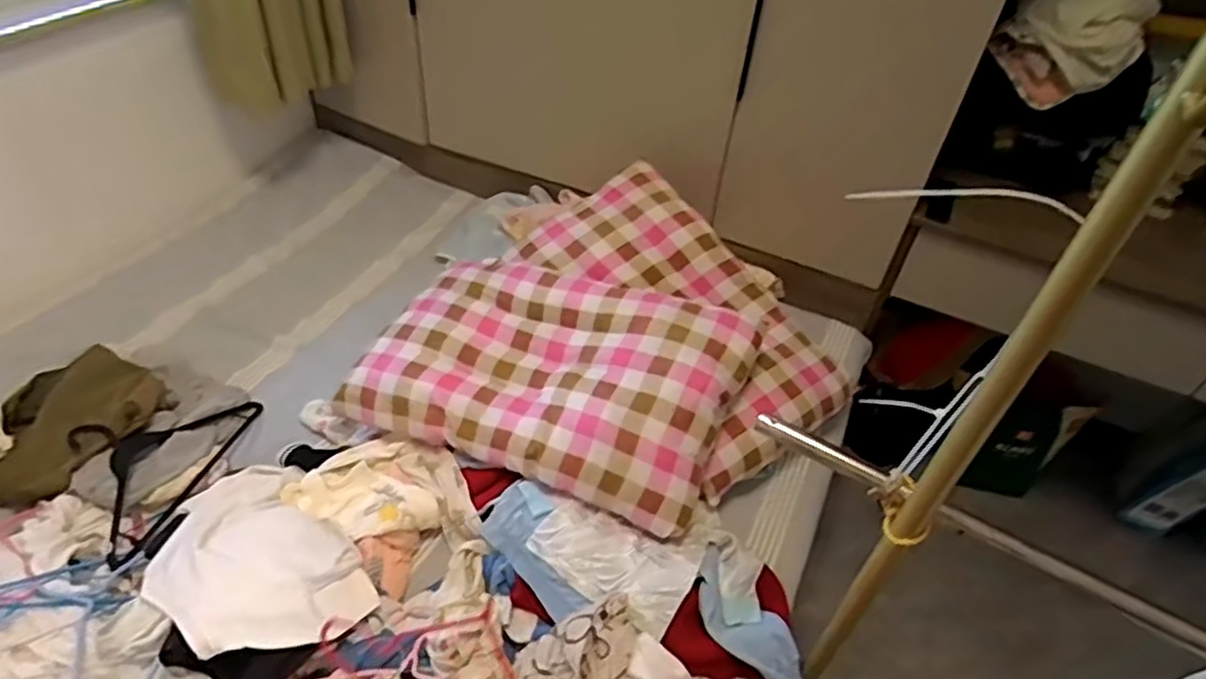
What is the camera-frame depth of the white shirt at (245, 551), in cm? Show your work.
Edges: (140, 592), (304, 473)
Physical size across the line of sight ≈ 27.1 cm
Apparent size = √((304 - 140)² + (592 - 473)²) = 203 px
Focal length ≈ 700 px
Distance from the camera = focal length × physical size / apparent size = 700 × 27.1 / 203 = 93.4 cm
